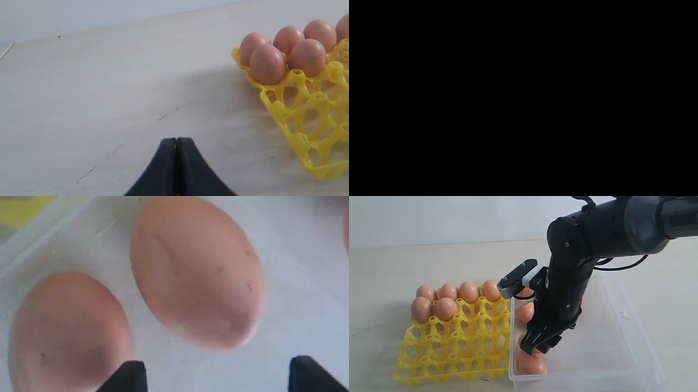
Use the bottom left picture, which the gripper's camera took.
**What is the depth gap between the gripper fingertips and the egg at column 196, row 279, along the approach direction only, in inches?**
About 0.7 in along the axis.

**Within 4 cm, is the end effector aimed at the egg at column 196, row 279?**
Yes.

